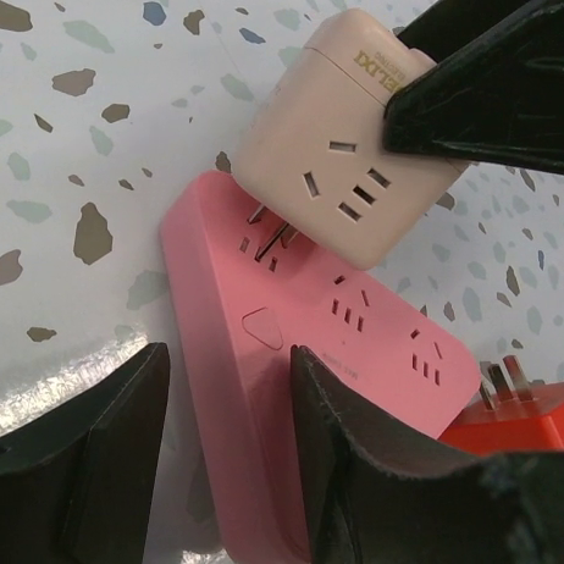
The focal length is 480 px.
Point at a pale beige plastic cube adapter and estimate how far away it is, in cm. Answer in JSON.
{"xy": [313, 160], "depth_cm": 13.4}
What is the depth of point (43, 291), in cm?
16.4
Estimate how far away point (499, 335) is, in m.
0.28
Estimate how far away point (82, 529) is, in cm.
6.9
